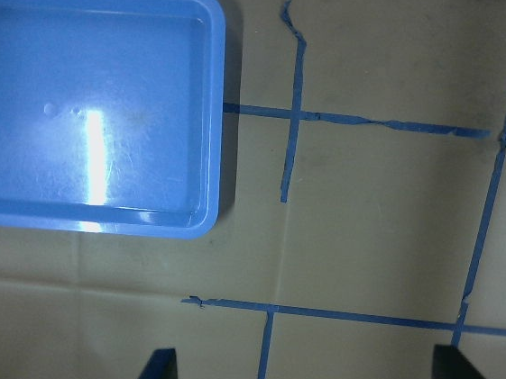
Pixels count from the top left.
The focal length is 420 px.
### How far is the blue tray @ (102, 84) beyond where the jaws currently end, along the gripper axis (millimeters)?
321 millimetres.

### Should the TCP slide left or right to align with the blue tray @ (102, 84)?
Left.

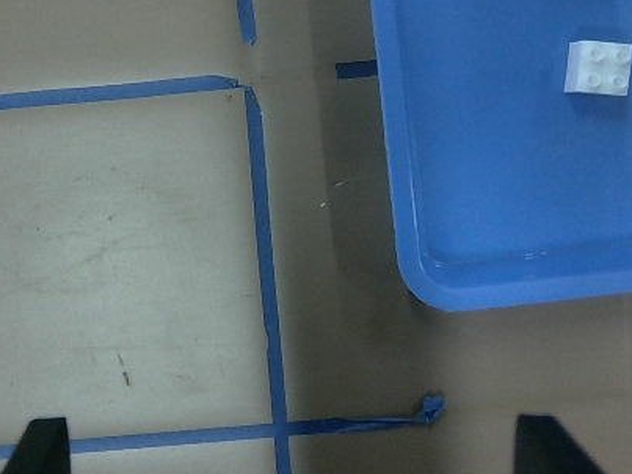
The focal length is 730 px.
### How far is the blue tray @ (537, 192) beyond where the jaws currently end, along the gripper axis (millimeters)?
324 millimetres.

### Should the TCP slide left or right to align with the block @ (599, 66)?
Right.

